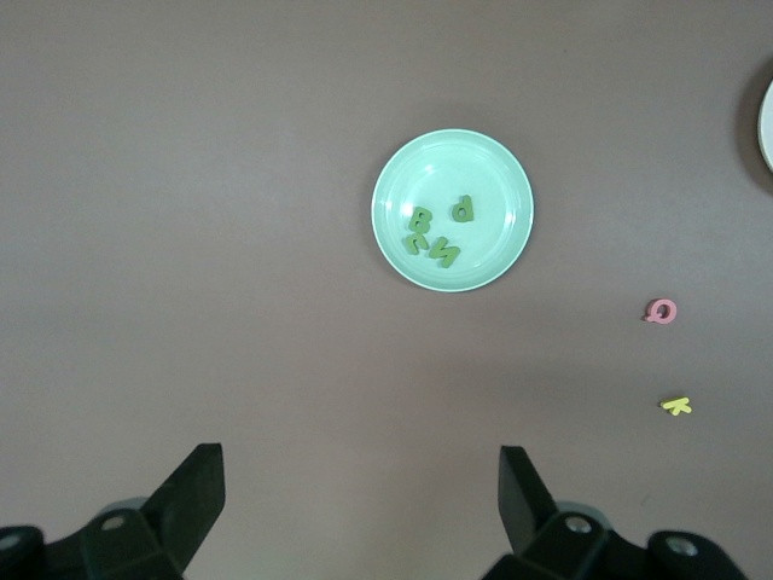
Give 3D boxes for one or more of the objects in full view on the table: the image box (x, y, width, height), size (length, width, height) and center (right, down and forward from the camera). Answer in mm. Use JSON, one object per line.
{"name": "mint green plate", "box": [372, 129, 162, 163], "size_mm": [195, 194, 20], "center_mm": [81, -99, 594]}

